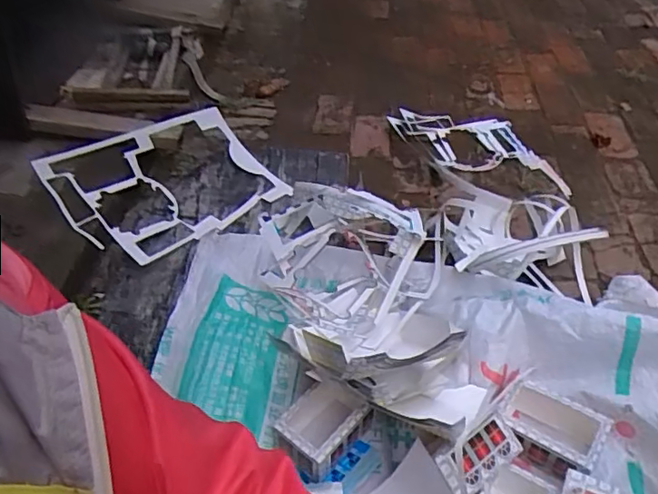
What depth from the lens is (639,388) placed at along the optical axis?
38.23 inches

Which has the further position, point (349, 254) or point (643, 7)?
point (643, 7)

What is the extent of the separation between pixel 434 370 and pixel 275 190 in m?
0.639

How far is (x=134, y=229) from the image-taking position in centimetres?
126.7

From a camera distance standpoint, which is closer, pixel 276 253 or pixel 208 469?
pixel 208 469

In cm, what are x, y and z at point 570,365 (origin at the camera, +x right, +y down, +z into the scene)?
(41.7, 20.5, 100.5)

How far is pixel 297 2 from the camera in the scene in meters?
2.391

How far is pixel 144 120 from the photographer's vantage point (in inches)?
54.59

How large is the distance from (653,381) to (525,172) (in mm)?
704

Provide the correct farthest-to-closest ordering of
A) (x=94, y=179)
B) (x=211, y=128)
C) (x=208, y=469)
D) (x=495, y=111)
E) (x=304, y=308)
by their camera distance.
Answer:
1. (x=495, y=111)
2. (x=211, y=128)
3. (x=94, y=179)
4. (x=304, y=308)
5. (x=208, y=469)

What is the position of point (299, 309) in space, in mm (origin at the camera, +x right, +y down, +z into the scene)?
(-54, 115, 1080)

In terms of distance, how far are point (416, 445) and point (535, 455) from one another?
7.25 inches

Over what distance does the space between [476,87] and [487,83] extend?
1.43 inches

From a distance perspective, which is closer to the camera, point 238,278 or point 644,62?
point 238,278

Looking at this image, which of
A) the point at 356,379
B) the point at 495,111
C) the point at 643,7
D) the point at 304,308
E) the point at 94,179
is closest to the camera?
the point at 356,379

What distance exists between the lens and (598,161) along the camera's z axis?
1.514 meters

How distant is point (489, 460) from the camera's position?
85.3 centimetres

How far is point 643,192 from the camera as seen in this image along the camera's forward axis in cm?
142.8

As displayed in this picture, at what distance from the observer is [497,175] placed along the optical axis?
1.509 m

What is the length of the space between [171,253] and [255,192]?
0.912ft

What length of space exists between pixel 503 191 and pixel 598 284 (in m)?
0.357

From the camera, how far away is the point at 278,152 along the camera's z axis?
154.5 cm

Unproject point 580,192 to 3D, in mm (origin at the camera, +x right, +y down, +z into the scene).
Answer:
(616, -132, 1424)
